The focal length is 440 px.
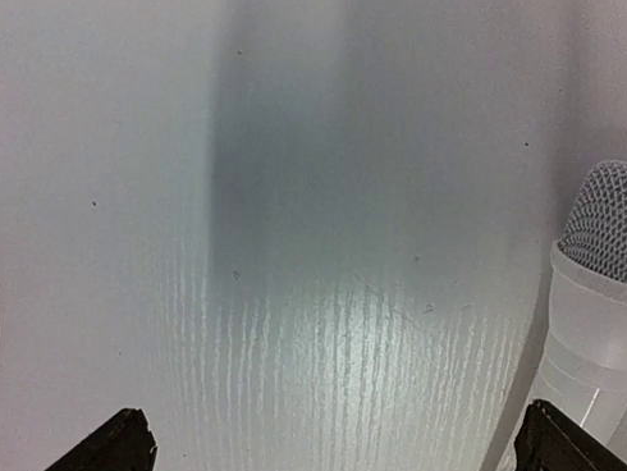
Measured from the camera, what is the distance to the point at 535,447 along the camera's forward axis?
85mm

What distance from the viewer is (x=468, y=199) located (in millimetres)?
140

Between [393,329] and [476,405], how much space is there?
0.05m

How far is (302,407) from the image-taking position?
0.17m

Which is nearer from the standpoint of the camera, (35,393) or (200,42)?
(200,42)

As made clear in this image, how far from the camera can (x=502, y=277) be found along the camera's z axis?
143 mm

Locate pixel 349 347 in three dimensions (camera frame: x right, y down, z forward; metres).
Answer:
(0.013, 0.041, 0.159)

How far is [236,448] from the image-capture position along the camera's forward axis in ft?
0.59

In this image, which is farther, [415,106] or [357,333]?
[357,333]

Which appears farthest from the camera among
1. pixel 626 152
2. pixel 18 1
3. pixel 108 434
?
pixel 18 1

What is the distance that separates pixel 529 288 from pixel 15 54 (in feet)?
0.78

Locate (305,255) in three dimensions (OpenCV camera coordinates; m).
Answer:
(-0.003, 0.007, 0.154)

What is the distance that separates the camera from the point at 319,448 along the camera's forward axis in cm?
17.2

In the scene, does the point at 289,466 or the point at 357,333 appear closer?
the point at 357,333

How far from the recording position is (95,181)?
0.16 metres

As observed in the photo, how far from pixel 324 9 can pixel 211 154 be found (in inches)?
2.52

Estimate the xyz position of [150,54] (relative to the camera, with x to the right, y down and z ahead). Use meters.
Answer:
(-0.062, -0.067, 0.148)

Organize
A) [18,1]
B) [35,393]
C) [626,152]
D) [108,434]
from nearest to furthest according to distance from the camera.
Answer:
[108,434], [626,152], [18,1], [35,393]

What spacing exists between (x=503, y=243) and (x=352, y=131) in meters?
0.06

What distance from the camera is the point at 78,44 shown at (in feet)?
0.50

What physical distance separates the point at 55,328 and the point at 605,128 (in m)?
0.25

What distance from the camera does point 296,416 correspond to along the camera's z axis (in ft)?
0.56

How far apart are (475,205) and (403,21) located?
0.217ft
